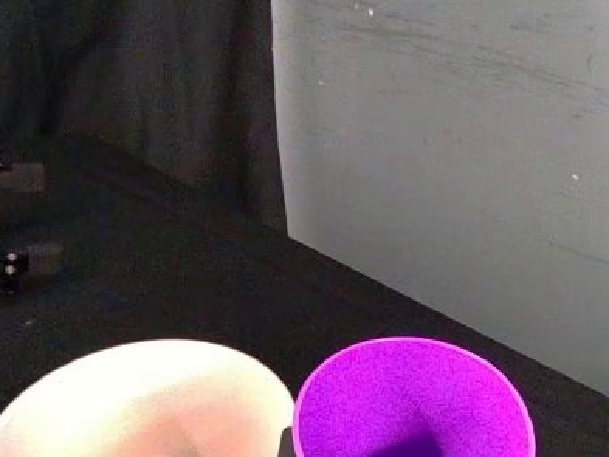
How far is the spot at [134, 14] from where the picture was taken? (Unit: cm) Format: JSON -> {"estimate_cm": 86.2}
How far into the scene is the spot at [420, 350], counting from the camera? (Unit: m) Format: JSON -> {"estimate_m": 0.154}
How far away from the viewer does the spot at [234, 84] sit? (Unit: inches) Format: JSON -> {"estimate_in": 35.1}
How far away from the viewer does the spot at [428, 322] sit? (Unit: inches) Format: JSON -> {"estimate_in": 18.7}
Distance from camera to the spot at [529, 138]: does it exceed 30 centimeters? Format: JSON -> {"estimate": true}
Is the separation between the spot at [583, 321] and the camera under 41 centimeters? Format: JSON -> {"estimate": false}
